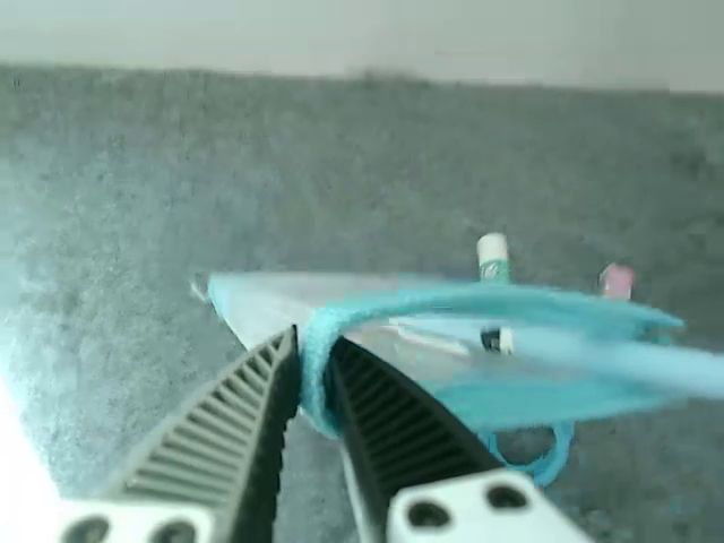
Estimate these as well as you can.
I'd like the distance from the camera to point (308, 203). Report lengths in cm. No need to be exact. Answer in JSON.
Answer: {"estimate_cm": 40}
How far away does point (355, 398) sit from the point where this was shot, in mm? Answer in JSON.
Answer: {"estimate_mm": 105}
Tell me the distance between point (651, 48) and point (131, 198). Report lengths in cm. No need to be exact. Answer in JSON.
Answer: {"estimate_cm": 49}
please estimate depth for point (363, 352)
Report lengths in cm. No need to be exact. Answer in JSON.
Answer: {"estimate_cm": 12}
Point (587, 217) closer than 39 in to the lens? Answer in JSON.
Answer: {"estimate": true}
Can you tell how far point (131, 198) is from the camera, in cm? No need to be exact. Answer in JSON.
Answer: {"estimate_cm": 39}
